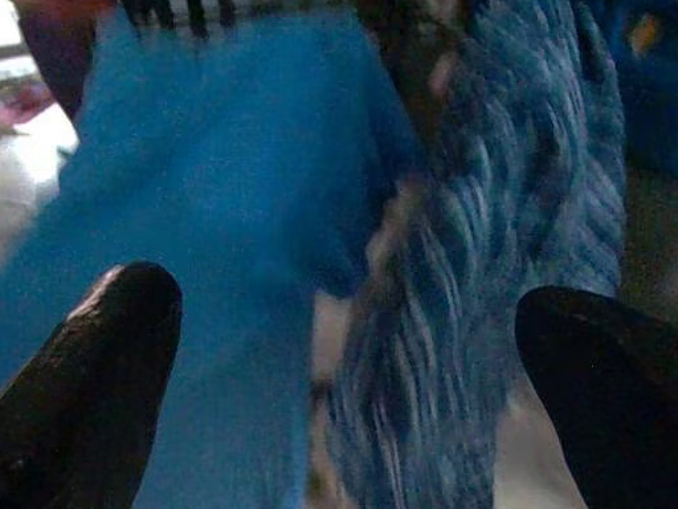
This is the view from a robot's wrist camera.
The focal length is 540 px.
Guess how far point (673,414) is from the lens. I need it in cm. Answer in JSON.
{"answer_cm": 6.4}

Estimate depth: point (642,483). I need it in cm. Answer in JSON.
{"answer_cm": 6.8}

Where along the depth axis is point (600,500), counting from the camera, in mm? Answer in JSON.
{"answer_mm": 75}

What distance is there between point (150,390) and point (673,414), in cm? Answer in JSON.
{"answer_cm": 7.3}

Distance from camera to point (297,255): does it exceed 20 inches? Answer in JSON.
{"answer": false}

